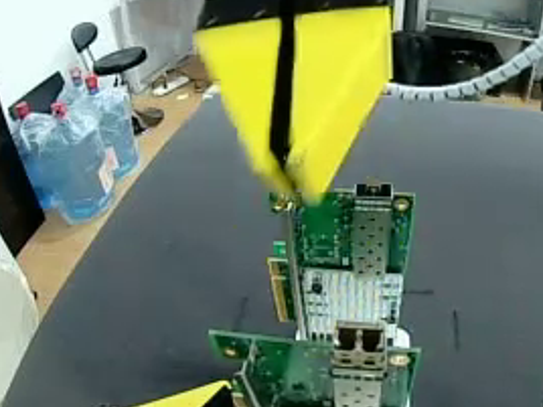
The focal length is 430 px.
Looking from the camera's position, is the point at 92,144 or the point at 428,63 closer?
the point at 92,144

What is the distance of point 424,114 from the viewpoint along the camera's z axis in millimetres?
550

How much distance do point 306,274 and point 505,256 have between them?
0.222m

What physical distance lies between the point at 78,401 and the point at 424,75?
7.285 ft

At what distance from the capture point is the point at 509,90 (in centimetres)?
236.2

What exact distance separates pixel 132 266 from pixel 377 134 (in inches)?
12.81

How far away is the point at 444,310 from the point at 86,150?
1.654 metres

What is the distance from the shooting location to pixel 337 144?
0.096m

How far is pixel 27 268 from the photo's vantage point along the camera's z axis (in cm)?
156.6

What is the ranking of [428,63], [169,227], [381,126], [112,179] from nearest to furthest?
[169,227]
[381,126]
[112,179]
[428,63]

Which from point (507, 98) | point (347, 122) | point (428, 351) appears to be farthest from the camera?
point (507, 98)

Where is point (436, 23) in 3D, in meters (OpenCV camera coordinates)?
(0.909, -1.087, 2.220)

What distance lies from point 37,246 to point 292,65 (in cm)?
189.5

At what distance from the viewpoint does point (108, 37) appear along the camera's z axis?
248.8 centimetres

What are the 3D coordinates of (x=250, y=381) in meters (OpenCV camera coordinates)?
(-0.009, 0.058, 0.133)

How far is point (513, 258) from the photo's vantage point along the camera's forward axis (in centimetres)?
32.5

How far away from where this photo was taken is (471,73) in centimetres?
205.1

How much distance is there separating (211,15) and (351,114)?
0.047 metres

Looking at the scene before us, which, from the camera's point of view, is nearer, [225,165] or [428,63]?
[225,165]

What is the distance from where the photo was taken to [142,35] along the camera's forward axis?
2783 millimetres

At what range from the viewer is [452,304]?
0.298 m

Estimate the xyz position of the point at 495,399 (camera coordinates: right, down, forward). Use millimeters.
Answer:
(141, 130, 229)

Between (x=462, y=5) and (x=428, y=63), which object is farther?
(x=462, y=5)
